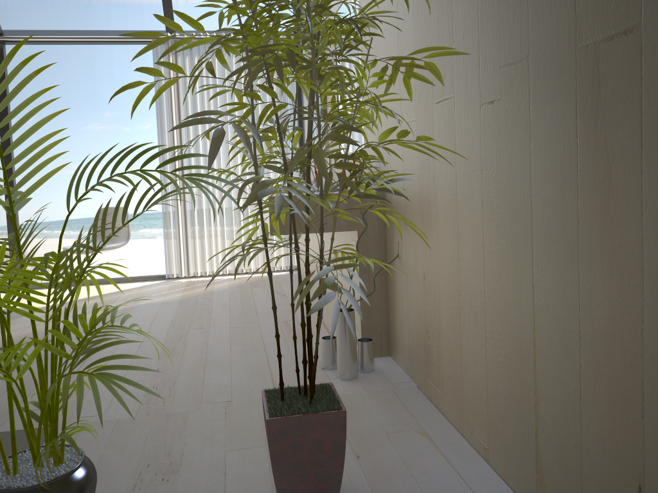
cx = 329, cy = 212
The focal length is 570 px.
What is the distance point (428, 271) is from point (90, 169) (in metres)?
13.9

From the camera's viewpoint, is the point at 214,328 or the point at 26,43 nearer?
the point at 214,328

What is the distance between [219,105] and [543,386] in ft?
13.4

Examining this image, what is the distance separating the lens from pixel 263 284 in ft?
15.0

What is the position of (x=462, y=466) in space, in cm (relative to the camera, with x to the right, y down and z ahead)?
(39, 74, 165)

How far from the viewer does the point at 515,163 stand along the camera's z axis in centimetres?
142

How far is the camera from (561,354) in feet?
4.13

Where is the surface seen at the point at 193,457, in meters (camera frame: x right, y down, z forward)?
(-0.42, 0.76, 1.77)

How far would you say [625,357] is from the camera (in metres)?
1.05

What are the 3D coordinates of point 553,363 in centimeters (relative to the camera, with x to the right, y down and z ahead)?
(51, 34, 129)

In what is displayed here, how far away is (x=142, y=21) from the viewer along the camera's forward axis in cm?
1452

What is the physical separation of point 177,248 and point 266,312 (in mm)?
1614

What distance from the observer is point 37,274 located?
1.14m

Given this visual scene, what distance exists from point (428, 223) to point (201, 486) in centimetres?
112

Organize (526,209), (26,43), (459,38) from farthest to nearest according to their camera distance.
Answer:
1. (26,43)
2. (459,38)
3. (526,209)

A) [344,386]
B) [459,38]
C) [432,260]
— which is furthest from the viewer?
[344,386]

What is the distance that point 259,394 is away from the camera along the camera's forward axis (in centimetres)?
226

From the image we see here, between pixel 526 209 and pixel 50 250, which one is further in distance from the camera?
pixel 50 250

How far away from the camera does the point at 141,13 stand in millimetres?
14522

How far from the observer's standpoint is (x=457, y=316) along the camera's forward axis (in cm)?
184

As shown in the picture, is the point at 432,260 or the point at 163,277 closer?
the point at 432,260

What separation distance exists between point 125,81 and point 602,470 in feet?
49.4

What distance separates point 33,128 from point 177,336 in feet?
6.95
